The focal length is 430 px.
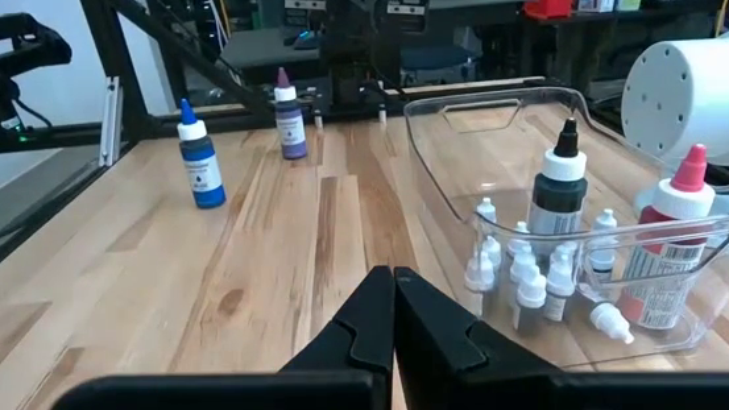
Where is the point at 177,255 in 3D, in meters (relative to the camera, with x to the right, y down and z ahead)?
(-0.179, 0.048, 0.402)

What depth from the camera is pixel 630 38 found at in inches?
117.33

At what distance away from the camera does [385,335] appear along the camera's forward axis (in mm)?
69

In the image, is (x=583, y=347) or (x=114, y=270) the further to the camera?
(x=114, y=270)

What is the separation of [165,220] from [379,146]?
11.78 inches

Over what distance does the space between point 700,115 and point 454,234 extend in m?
0.20

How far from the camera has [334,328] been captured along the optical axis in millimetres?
71

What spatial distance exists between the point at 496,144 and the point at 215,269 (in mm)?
404

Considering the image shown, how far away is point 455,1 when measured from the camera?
115.3cm

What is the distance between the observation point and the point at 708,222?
215mm

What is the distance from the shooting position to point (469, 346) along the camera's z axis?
0.213ft

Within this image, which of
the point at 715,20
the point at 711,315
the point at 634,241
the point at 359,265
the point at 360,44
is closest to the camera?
the point at 634,241

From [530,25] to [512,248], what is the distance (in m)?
2.97

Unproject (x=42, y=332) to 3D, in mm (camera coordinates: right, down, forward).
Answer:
(-247, 98, 319)

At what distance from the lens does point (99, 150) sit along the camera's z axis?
2.119ft

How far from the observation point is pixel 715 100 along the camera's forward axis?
0.30m

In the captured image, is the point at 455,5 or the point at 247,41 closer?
the point at 455,5

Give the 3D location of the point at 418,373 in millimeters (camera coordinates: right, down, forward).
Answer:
(10, 31, 78)

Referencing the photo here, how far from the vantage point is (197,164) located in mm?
457

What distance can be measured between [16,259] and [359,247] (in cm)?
34.3

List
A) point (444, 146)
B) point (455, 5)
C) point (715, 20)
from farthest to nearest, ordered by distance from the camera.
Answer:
1. point (715, 20)
2. point (455, 5)
3. point (444, 146)

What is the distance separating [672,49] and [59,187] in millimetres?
696

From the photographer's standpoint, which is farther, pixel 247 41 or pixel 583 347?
pixel 247 41
